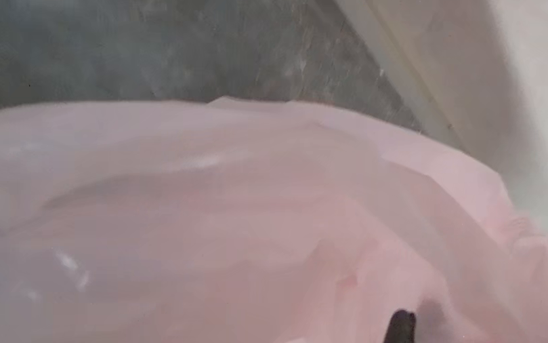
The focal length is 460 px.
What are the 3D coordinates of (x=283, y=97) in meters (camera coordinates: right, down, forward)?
(0.006, -0.034, 0.227)

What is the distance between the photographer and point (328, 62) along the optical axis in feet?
0.776

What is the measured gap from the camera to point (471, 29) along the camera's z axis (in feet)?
0.739

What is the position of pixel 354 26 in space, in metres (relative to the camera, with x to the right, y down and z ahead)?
(0.043, -0.073, 0.241)

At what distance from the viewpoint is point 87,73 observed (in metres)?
0.188

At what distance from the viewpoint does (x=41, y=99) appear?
7.23 inches

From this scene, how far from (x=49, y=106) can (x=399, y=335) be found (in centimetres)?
14.6

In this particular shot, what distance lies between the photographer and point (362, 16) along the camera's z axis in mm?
243

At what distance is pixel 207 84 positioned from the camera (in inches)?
8.21

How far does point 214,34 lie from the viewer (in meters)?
0.207

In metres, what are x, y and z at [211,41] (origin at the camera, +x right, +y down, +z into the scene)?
(-0.025, -0.053, 0.207)

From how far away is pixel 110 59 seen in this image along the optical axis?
0.625 ft

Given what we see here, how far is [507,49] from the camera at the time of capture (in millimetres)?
221
